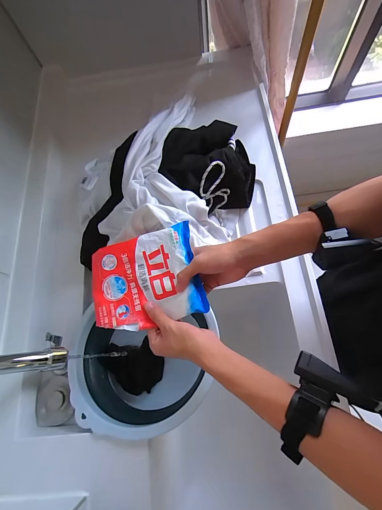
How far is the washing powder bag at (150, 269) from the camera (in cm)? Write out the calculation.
Endpoints: (94, 308), (201, 281)
True span ≈ 18.4 cm
Apparent span = sqrt((201 - 94)^2 + (308 - 281)^2) = 110 px
Focal length ≈ 260 px
Depth = focal length * true span / apparent span = 260 * 18.4 / 110 = 43.5 cm
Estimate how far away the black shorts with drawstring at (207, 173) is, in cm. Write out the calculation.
Endpoints: (158, 169), (256, 169)
True span ≈ 21.8 cm
Apparent span = 256 - 158 = 98 px
Depth = focal length * true span / apparent span = 260 * 21.8 / 98 = 57.8 cm
